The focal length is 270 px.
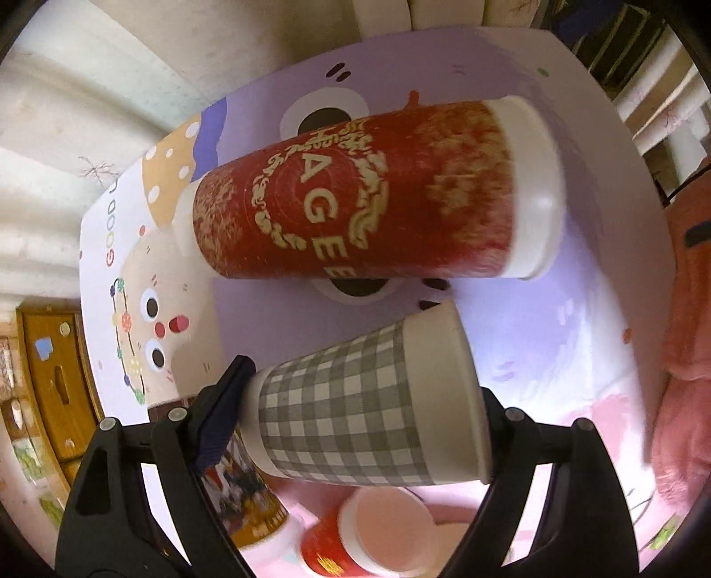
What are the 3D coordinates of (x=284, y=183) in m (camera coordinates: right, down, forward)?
(-0.024, -0.037, 0.096)

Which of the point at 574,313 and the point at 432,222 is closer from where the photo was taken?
the point at 432,222

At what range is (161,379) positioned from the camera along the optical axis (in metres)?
0.200

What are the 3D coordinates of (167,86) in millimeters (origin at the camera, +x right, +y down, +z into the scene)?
(-191, -205, 182)

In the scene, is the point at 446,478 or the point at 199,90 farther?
the point at 199,90

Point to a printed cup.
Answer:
(249, 497)

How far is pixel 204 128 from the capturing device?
0.204 metres

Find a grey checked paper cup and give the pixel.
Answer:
(355, 400)

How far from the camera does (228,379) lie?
97mm

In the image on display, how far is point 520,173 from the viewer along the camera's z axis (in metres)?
0.071

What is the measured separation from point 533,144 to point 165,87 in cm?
32.2

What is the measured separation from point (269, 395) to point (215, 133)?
226 millimetres

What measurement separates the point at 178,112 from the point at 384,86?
0.231 meters

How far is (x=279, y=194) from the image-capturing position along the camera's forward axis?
9.7 centimetres

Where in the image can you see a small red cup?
(378,529)

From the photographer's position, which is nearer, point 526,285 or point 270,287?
point 526,285

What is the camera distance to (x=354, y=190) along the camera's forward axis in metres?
0.088

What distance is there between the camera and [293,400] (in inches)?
3.41

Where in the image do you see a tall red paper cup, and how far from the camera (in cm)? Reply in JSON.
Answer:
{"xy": [365, 190], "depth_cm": 8.7}

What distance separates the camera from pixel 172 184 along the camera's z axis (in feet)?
0.678

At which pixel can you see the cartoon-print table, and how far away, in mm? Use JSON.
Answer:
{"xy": [555, 320], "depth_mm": 141}

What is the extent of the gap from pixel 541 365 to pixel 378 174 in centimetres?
15.9
